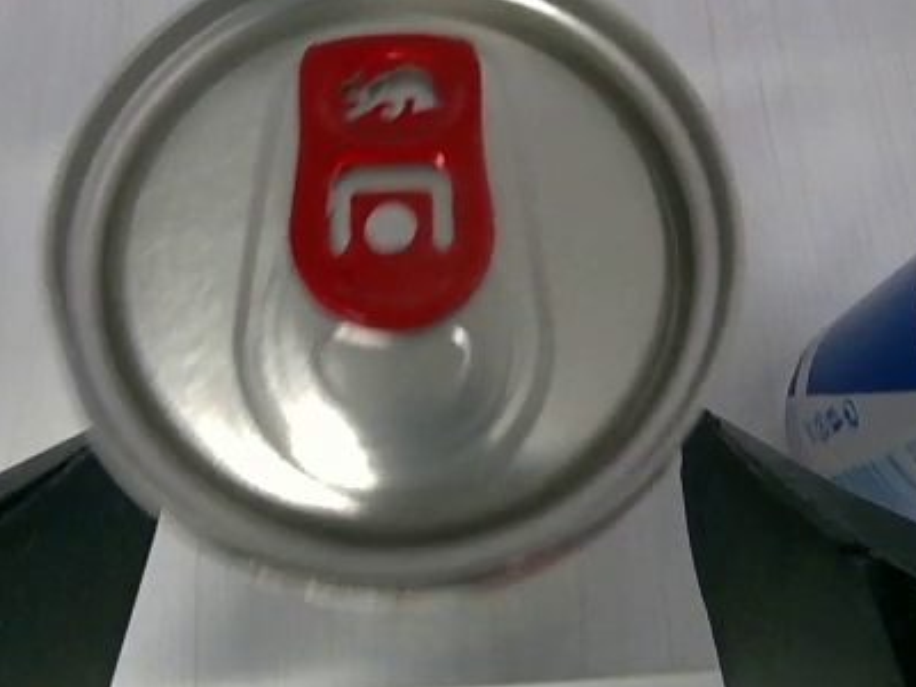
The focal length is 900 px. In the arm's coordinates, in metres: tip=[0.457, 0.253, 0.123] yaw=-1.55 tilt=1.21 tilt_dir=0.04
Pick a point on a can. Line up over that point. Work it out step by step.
Can: at (291, 314)
Going straight down, the gripper lands at: (419, 434)
Error right in the image ≈ -0.010 m
Error up in the image ≈ 0.002 m
Image right, in the arm's axes = (cos(yaw), sin(yaw)) = (cos(-1.55), sin(-1.55)) = (0.021, -1.000)
Image up, in the arm's axes = (-sin(yaw), cos(yaw)) = (1.000, 0.021)
Move = error right · image right + error up · image up = -0.010 · (0.021, -1.000) + 0.002 · (1.000, 0.021) = (0.002, 0.010) m
Goal = tip + move = (0.457, 0.253) + (0.002, 0.010) = (0.459, 0.263) m
Length of the move = √(0.002² + 0.010²) = 0.010 m
Already lined up (within 0.02 m)? 0.010 < 0.02, so yes
